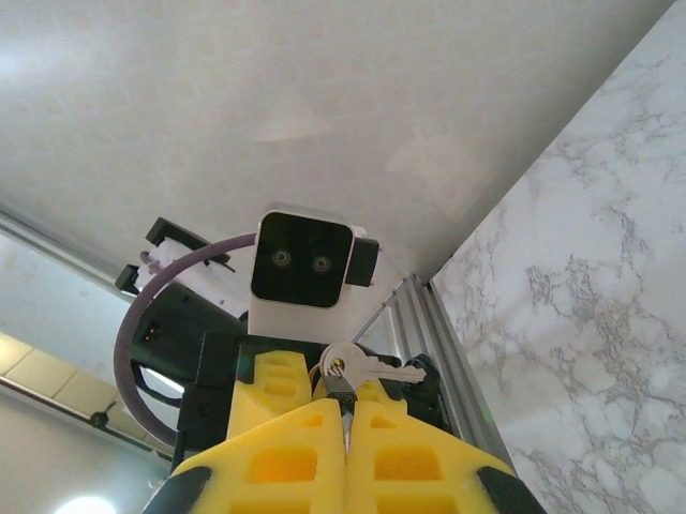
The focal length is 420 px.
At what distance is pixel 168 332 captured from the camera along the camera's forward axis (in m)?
0.244

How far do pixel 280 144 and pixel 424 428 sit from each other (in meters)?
0.604

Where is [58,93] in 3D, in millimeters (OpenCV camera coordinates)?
(-410, -241, 602)

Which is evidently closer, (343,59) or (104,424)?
(343,59)

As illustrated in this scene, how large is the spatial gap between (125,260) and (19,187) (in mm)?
191

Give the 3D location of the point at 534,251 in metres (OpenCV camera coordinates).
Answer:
(0.212, -0.010, 0.466)

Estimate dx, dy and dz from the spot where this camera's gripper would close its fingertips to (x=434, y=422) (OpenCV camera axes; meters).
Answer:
(0.094, 0.131, 0.340)

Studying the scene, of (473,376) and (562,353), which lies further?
(473,376)

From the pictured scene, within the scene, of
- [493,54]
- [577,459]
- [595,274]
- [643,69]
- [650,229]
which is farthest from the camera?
[493,54]

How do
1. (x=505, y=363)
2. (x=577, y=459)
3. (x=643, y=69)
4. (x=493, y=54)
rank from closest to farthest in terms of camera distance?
1. (x=577, y=459)
2. (x=505, y=363)
3. (x=643, y=69)
4. (x=493, y=54)

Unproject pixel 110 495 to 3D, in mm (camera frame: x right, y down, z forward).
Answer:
(-1496, 1517, 2696)

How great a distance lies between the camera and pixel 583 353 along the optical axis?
1.105 feet

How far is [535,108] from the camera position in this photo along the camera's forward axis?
61.3 centimetres

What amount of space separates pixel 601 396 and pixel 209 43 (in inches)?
23.86

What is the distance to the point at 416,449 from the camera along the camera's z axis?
7.1 centimetres

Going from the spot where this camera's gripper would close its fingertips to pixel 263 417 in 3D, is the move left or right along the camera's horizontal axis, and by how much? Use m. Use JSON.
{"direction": "left", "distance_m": 0.024}

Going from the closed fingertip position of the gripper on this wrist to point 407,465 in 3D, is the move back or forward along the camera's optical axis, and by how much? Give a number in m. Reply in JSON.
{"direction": "back", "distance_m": 0.021}

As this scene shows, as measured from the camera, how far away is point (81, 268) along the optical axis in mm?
710

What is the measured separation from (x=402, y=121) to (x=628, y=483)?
0.507 m

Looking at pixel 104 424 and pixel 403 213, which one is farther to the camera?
pixel 104 424

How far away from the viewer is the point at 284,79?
595 millimetres

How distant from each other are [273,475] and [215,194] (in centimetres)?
64.2

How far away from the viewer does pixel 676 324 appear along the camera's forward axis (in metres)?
0.285

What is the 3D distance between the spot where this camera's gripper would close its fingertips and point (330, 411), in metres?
0.012

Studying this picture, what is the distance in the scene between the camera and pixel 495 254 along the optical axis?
52.9 cm

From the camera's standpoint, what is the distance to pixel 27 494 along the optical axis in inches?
99.29

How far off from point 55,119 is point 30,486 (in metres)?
2.902
